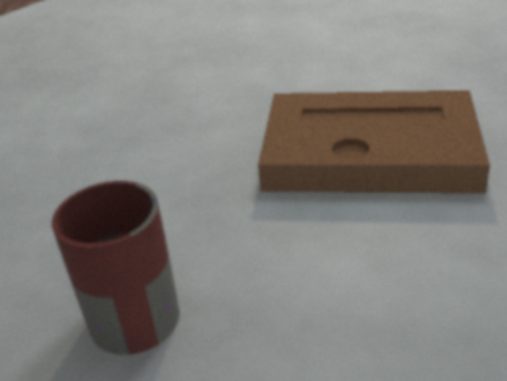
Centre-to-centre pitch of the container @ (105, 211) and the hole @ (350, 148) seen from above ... 18 cm
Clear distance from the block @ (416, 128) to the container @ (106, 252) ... 10 cm
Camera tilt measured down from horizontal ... 36°
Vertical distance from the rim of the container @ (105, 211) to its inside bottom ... 7 cm
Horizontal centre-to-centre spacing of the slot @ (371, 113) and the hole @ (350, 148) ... 5 cm
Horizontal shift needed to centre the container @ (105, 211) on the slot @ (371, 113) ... 22 cm
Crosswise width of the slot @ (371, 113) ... 2 cm
